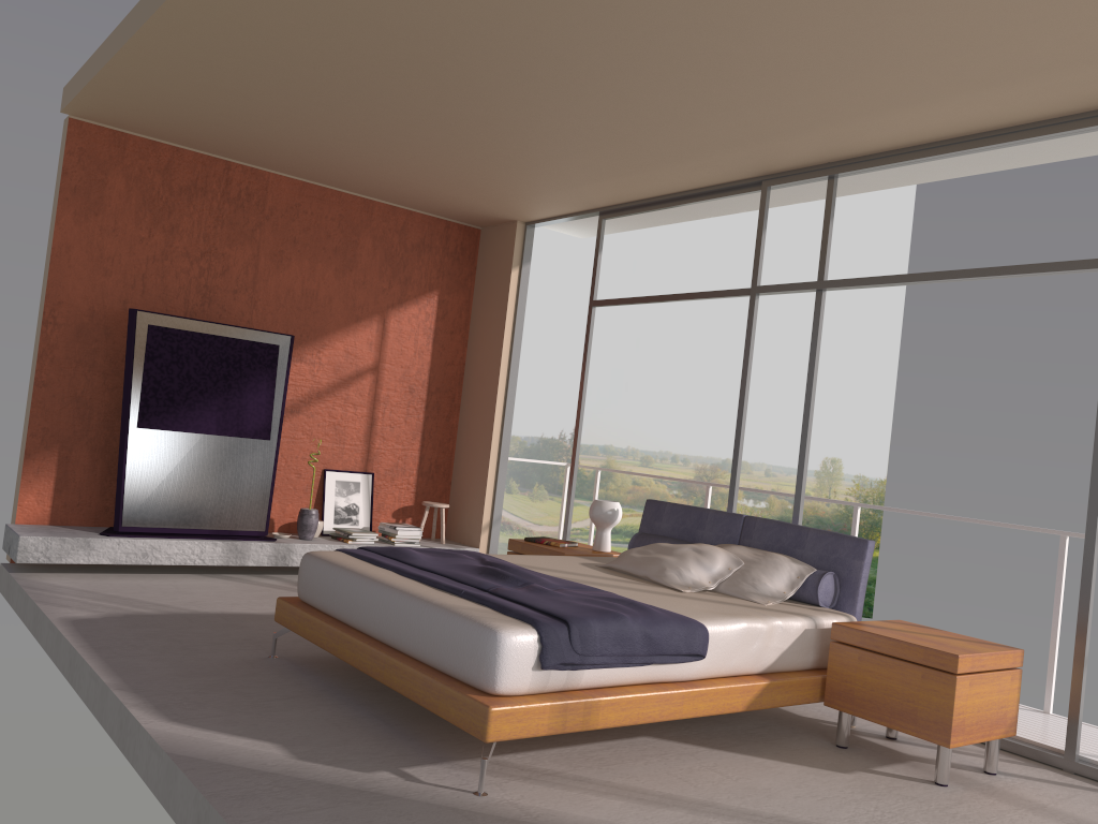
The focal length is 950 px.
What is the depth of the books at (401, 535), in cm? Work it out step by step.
Edge pixels: (379, 532), (421, 535)
Real size ≈ 35.7 cm
Size in the image = √((421 - 379)² + (535 - 532)²) = 42 px
Distance from the camera = focal length · real size / size in the image = 950 · 35.7 / 42 = 807.5 cm
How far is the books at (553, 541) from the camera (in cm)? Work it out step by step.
Edge pixels: (524, 537), (577, 546)
Real size ≈ 36.7 cm
Size in the image = √((577 - 524)² + (546 - 537)²) = 54 px
Distance from the camera = focal length · real size / size in the image = 950 · 36.7 / 54 = 645.6 cm
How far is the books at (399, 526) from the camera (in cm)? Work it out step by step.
Edge pixels: (378, 526), (417, 526)
Real size ≈ 32.6 cm
Size in the image = 417 - 378 = 39 px
Distance from the camera = focal length · real size / size in the image = 950 · 32.6 / 39 = 794.1 cm
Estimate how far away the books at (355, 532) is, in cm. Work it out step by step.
Edge pixels: (333, 531), (377, 533)
Real size ≈ 35.7 cm
Size in the image = √((377 - 333)² + (533 - 531)²) = 44 px
Distance from the camera = focal length · real size / size in the image = 950 · 35.7 / 44 = 770.8 cm
